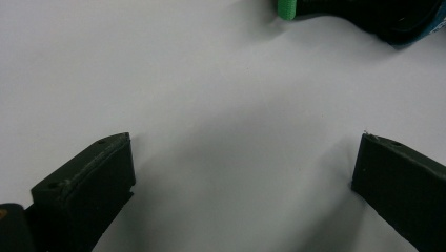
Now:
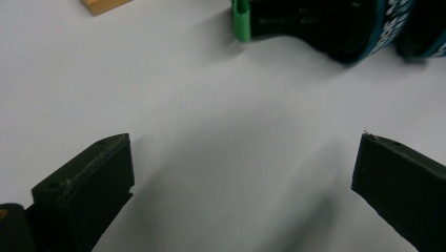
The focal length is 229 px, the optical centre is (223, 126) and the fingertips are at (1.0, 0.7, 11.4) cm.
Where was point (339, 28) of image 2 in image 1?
[393, 6]
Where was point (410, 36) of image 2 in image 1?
out of view
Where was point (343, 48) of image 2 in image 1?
[396, 28]
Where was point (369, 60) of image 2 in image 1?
[427, 40]
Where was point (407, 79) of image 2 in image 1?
out of view
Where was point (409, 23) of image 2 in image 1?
out of view
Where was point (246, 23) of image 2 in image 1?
out of view
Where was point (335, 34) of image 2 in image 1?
[387, 12]
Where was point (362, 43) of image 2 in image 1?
[424, 19]
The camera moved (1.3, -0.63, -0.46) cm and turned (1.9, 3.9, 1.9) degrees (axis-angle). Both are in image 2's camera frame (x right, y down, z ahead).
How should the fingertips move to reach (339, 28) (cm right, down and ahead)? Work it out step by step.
Same point in image 1: (393, 6)
Lens distortion: small
With the camera's turn undone = (393, 6) rotated by (-1.9, -3.9, -1.9) degrees = (364, 16)
Disparity in x = 364 − 339 = 25 px
Pixels from centre = 364 − 223 = 141 px
Depth = (focal length × move right − pixels from centre × move ahead) / disparity = (229 × 1.3 − 141 × (-0.46)) / 25 = (297.7 − (-64.86)) / 25 = 362.56 / 25 = 14.5 cm
Right of the camera = (x − centre x) × depth / focal length = (339 − 223) × 14.5 / 229 = 7.3 cm
Down from the camera = (y − centre y) × depth / focal length = (28 − 126) × 14.5 / 229 = -6.2 cm
Offset = (right, down, depth) − fingertips = (7.3, -6.2, 14.5) − (1.0, 0.7, 11.4) = (6.3, -6.9, 3.1) cm
Between the fingers? no
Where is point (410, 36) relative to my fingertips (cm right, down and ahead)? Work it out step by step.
Same point in image 1: out of view, so can't triangulate
Estimated depth ≈ 14.5 cm
Right of the camera ≈ 12.0 cm
Down from the camera ≈ -5.8 cm
Offset = (right, down, depth) − fingertips = (12.0, -5.8, 14.5) − (1.0, 0.7, 11.4) = (11.0, -6.5, 3.1) cm
Between the fingers? no
